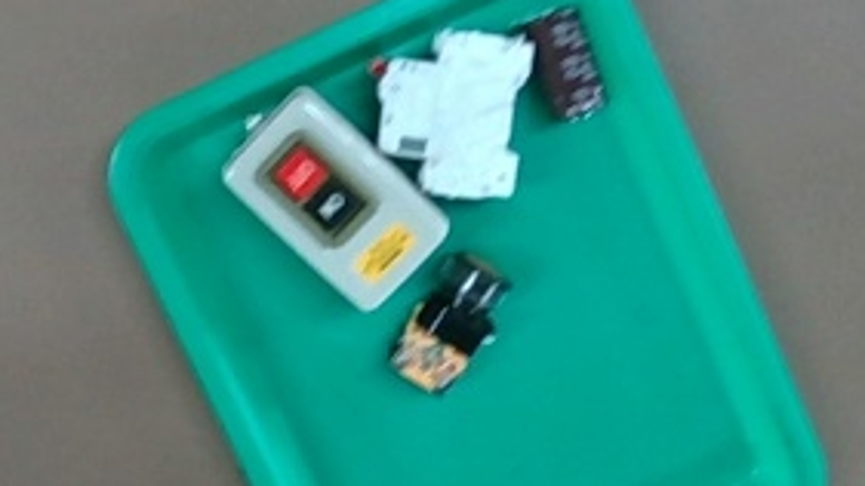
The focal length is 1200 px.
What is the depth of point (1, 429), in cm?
61.8
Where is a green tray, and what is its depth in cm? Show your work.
Location: (623, 450)
Edge pixels: (228, 433), (718, 210)
Apparent span = sqrt((718 - 228)^2 + (433 - 210)^2) = 538 px
True span ≈ 26.2 cm
Distance from the camera = focal length * true span / apparent span = 1200 * 26.2 / 538 = 58.4 cm
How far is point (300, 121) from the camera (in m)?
0.548
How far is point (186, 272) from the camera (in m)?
0.584
